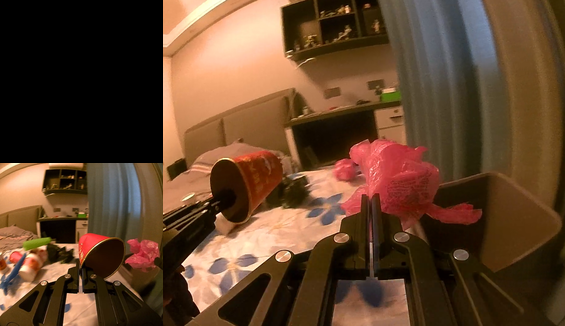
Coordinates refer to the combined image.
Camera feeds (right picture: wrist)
[request] Estimate the camera's range to the brown bin near (508, 211). In inches, please. Answer in a sentence.
[reply] The scene depth at the brown bin near (508, 211) is 11.9 inches.
[request] Estimate the distance from the camera to the pink plastic bag near (401, 180). In inches, please. Answer in a sentence.
[reply] The distance between the lens and the pink plastic bag near (401, 180) is 5.1 inches.
[request] Is the gap between the camera and the spot at (379, 63) smaller than 40 inches? (yes/no)
[reply] No.
[request] distance from camera to the spot at (327, 207)? In inches, please. Answer in a sentence.
[reply] Relative to the camera, the spot at (327, 207) sits at a depth of 14.3 inches.
[request] how far is it the pink plastic bag near (401, 180) to the brown bin near (508, 211)
In inches, please. Answer in a sentence.
[reply] A straight line from the pink plastic bag near (401, 180) to the brown bin near (508, 211) would be 13.3 inches long.
[request] How far away from the viewer does the spot at (232, 110) sit? In inches, please. Answer in a sentence.
[reply] The camera sees the spot at (232, 110) at a depth of 66.9 inches.
[request] If you measured straight from the spot at (327, 207) to the spot at (232, 110) with a ruler, what would you get? In inches, please. Answer in a sentence.
[reply] The spot at (327, 207) and the spot at (232, 110) sit about 81.0 inches from each other.
